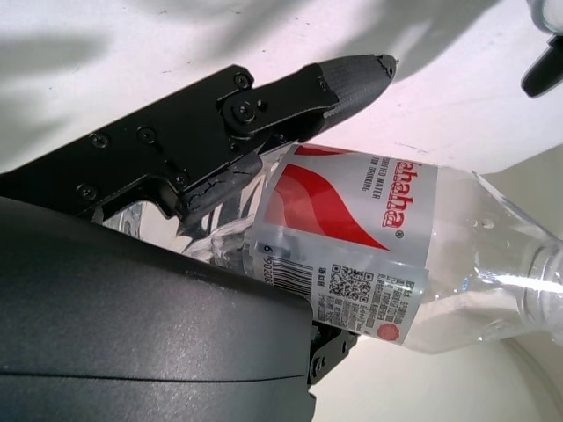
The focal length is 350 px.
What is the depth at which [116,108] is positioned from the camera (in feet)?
0.87

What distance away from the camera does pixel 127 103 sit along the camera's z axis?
0.26m

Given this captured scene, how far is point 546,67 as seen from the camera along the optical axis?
0.23 m

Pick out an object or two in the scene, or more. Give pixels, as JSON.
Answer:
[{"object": "red-and-white label", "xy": [353, 229]}]
